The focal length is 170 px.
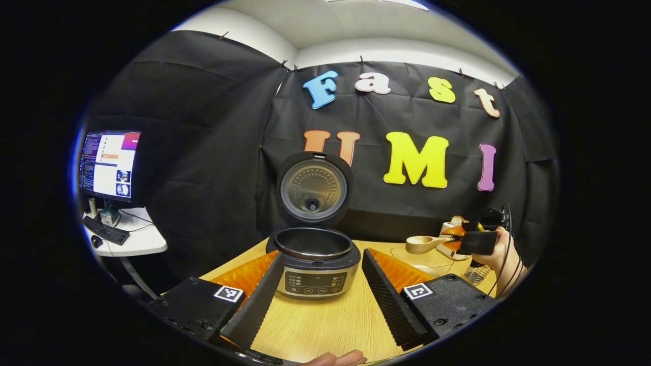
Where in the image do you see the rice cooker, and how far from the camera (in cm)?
(314, 262), 26.2 cm

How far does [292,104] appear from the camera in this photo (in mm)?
908

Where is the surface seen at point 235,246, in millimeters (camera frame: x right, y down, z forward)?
(-524, 415, 782)

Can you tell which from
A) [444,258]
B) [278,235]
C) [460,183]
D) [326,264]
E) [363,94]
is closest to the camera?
[326,264]

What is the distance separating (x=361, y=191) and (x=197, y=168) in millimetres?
819

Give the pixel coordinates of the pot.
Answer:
(311,242)

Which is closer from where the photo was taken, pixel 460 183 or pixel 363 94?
pixel 460 183

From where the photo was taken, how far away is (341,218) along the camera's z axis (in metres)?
0.445

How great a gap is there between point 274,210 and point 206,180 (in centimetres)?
42.5

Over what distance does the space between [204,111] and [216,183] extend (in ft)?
1.455

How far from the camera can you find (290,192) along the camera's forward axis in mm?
422

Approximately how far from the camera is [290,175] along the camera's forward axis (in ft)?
1.335

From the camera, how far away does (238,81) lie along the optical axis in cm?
66.0

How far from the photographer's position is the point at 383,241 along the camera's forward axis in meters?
0.745

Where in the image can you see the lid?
(314, 189)

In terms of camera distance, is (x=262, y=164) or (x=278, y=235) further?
(x=262, y=164)

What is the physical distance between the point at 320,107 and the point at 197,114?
700mm

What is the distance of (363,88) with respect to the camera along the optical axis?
2.520 ft

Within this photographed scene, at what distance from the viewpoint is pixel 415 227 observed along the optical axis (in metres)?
0.694

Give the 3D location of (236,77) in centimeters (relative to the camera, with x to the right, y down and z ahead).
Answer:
(-52.4, -72.5, 63.5)
